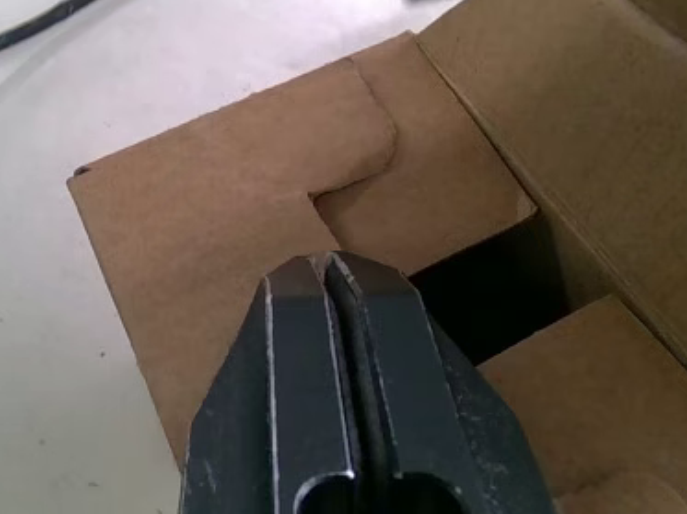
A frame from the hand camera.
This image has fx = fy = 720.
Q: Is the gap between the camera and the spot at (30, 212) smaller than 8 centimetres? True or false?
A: False.
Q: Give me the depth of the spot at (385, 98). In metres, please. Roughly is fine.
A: Maybe 0.13 metres.
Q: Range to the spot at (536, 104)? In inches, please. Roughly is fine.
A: 5 inches or so.
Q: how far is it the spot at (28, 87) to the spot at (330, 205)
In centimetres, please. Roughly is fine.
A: Estimated: 12 centimetres.
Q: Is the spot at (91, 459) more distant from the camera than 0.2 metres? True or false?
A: False.
